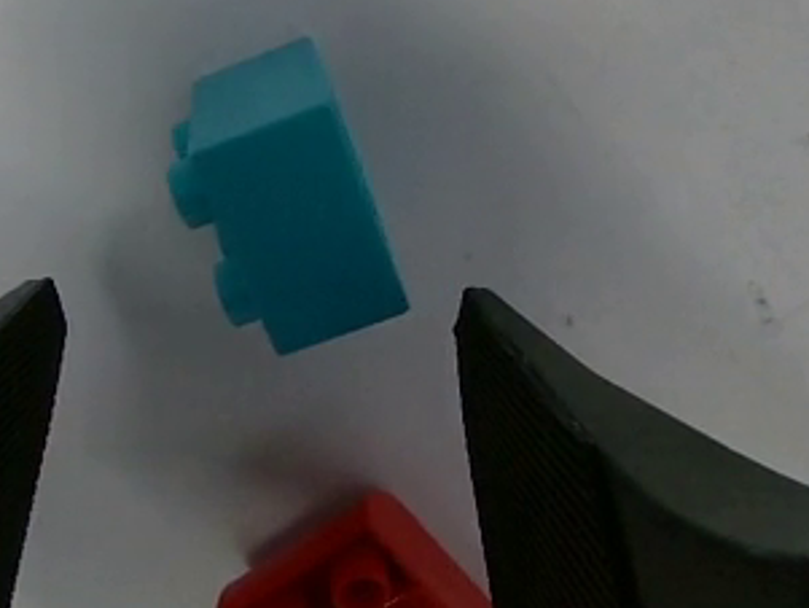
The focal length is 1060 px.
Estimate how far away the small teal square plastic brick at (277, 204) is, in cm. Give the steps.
Real size ≈ 1.9 cm
Edge pixels: (219, 227), (364, 171)
Apparent size = √((364 − 219)² + (227 − 171)²) = 155 px
Distance from the camera = focal length × real size ÷ apparent size = 1060 × 1.9 ÷ 155 = 13.0 cm
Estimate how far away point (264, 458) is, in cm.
18.1
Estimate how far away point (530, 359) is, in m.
0.114
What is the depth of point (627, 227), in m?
0.170
